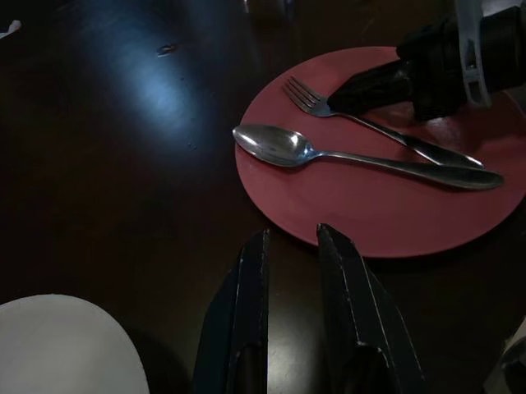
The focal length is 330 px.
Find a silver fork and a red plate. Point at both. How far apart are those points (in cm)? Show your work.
Silver fork: pixel (307, 100), depth ≈ 29.5 cm
Red plate: pixel (395, 217), depth ≈ 21.7 cm
Gap across the image ≈ 10.9 cm
Depth gap = 29.5 − 21.7 = 7.8 cm
Distance = √(gap across the image² + depth gap²) = √(10.9² + 7.8²) = 13.4 cm
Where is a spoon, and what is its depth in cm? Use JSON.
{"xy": [280, 147], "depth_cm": 25.8}
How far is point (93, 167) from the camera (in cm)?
30.6
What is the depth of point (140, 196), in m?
0.274
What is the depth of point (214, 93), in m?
0.332
